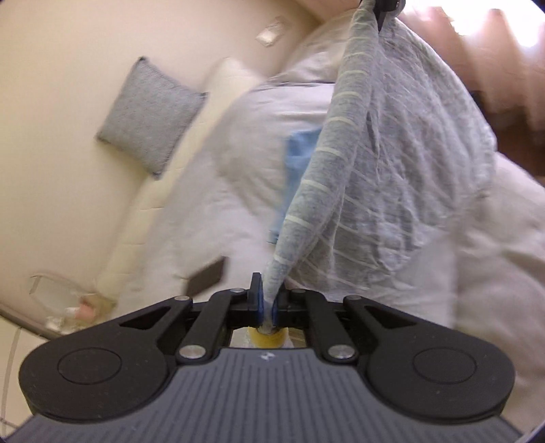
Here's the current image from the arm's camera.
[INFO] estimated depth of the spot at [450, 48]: 55.1 cm
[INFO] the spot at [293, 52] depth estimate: 106.0 cm
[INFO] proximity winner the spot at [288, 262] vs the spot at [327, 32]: the spot at [288, 262]
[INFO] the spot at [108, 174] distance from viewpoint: 106.4 cm
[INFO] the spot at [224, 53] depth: 98.4 cm
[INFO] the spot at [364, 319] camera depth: 7.5 cm
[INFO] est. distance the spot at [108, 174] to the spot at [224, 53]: 81.2 cm
